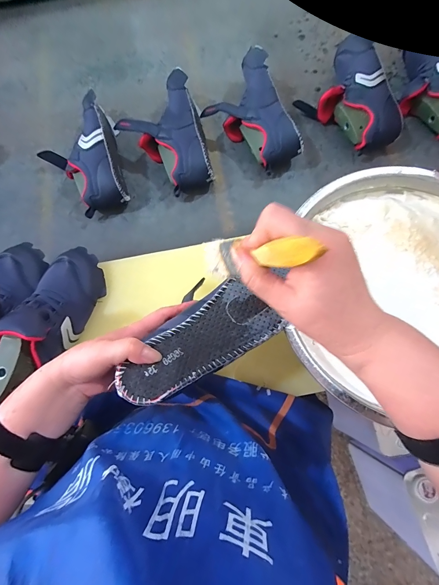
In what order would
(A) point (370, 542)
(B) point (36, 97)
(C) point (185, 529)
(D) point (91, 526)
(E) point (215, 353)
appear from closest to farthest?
(D) point (91, 526) < (C) point (185, 529) < (E) point (215, 353) < (B) point (36, 97) < (A) point (370, 542)

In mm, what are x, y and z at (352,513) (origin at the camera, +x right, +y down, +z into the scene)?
(477, 791, 1012)

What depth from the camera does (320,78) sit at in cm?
62.8

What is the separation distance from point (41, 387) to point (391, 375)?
0.323m

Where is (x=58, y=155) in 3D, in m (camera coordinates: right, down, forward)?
(-0.326, -0.277, 0.570)

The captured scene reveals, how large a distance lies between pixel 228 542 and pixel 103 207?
0.532 m

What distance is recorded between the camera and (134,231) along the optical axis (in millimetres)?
546

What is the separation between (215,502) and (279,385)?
224mm

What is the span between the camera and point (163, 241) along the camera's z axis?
0.547 m

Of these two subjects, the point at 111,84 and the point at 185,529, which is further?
the point at 111,84

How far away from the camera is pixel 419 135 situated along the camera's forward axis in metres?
0.591

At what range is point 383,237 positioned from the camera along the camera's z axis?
407 mm

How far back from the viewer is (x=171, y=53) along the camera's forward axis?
0.665m

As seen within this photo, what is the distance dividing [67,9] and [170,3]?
0.882 feet

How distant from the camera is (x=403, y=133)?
1.962 ft

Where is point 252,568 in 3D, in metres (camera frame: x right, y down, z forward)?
(0.020, 0.166, 0.169)

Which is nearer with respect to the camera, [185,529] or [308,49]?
[185,529]

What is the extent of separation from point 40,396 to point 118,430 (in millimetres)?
89

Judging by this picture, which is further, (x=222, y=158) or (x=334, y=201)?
(x=222, y=158)

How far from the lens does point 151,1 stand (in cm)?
70.3

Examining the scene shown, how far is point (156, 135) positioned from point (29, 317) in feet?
1.268

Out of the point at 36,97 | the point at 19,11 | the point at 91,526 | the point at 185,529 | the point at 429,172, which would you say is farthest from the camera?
the point at 19,11

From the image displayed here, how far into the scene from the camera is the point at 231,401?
397mm
